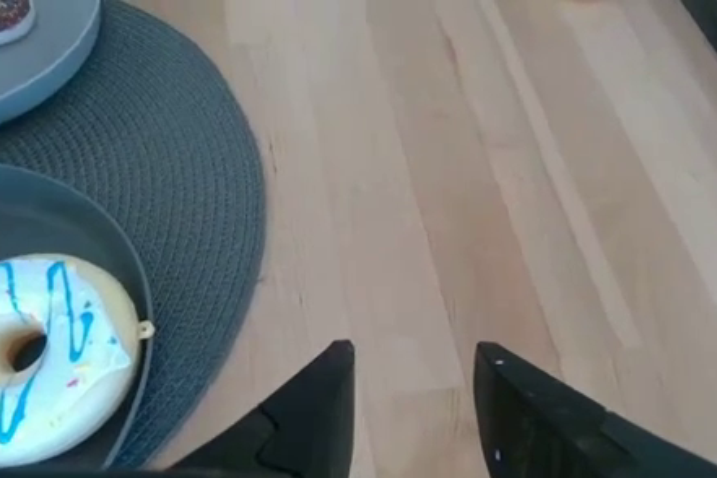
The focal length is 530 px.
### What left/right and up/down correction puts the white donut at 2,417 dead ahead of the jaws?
You'd go 13.5 cm to the left and 4.6 cm down.

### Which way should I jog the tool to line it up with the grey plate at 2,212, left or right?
Easy: left.

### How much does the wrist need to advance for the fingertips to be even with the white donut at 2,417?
5.5 cm or so.

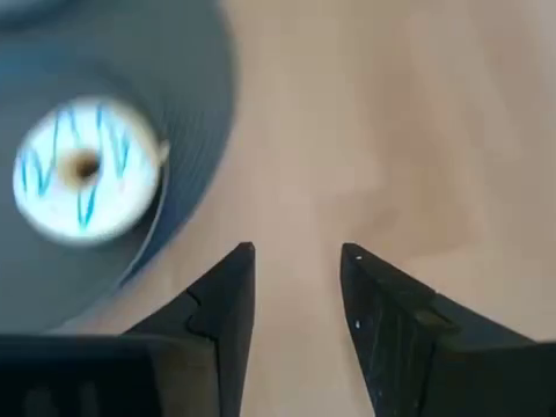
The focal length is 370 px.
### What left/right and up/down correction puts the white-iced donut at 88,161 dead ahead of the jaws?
You'd go 11.3 cm to the left and 0.5 cm up.

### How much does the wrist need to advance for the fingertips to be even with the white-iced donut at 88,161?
11.8 cm or so.

